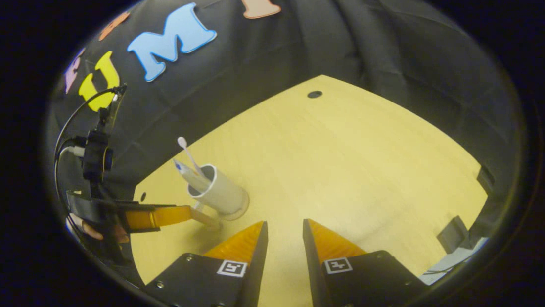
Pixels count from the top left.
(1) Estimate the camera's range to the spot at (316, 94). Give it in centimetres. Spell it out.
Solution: fifty-one centimetres
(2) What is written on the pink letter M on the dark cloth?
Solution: Nothing; the M is blue.
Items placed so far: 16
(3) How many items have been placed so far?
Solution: 16 items have been placed so far.
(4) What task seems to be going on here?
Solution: The robot seems to be handling a cup holding toothbrush-like items on a table.
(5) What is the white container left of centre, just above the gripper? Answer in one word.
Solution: Cup
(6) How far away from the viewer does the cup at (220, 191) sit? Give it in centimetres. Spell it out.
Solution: twenty-five centimetres
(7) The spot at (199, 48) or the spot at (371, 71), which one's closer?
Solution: the spot at (199, 48)
